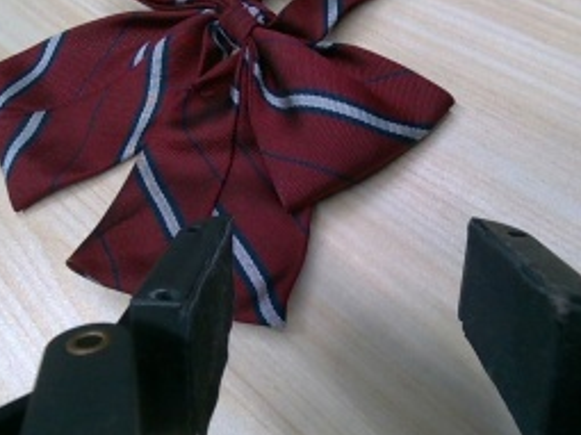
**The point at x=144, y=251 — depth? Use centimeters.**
It's about 14.6 cm away.

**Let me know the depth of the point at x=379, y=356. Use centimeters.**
Looks like 12.3 cm.

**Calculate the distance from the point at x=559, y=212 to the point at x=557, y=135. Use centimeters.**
That's roughly 2.3 cm.

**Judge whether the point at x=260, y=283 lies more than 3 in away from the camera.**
Yes

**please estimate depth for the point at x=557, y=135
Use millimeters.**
It's 134 mm away.

